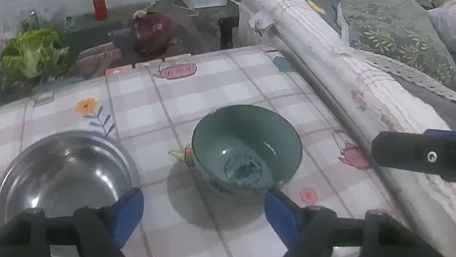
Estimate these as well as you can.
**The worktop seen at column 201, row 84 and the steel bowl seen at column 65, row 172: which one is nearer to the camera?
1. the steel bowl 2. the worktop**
1. the steel bowl

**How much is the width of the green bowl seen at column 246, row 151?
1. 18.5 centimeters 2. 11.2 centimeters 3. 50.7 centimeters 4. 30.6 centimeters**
2. 11.2 centimeters

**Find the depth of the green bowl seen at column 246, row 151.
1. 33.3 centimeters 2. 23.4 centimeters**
1. 33.3 centimeters

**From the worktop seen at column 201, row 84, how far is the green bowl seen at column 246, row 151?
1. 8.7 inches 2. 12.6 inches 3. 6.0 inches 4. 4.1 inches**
3. 6.0 inches

